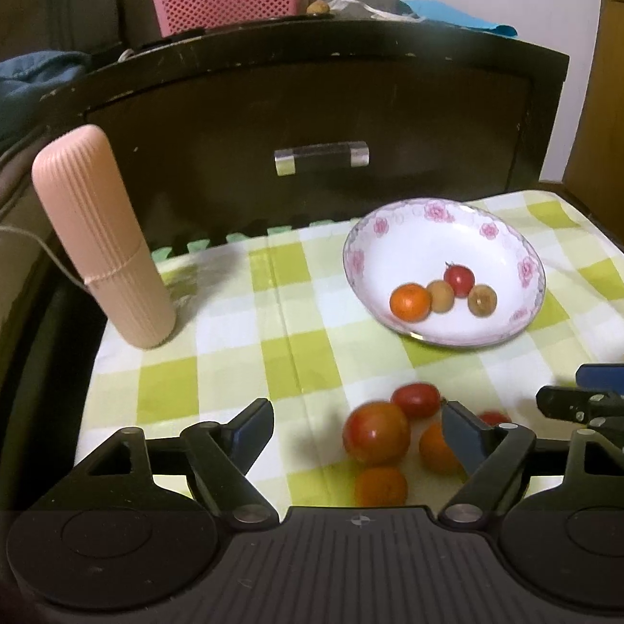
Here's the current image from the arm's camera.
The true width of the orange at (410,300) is 3.3 cm.
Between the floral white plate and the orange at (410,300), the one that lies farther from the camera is the floral white plate.
